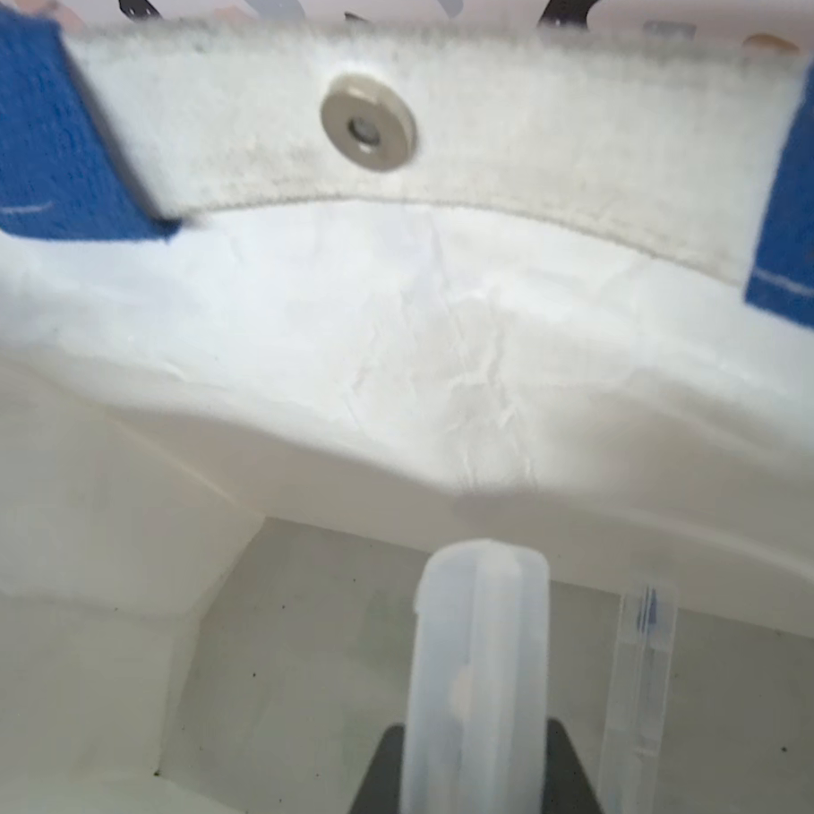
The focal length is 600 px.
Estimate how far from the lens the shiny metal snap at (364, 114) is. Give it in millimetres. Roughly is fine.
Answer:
Approximately 90 millimeters.
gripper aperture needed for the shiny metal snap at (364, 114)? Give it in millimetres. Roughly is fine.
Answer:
Approximately 15 millimeters.
